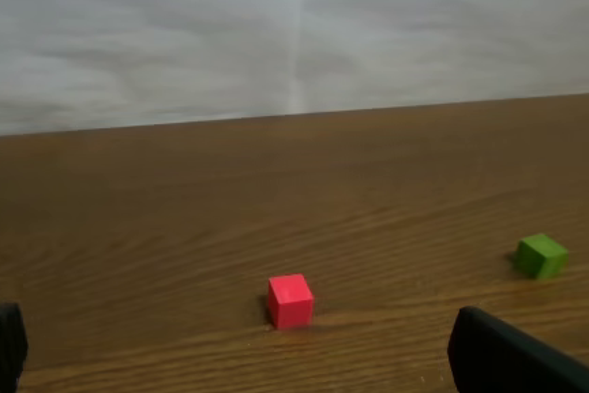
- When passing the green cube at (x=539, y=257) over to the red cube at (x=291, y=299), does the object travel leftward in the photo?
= yes
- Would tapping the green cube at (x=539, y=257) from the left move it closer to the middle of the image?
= no
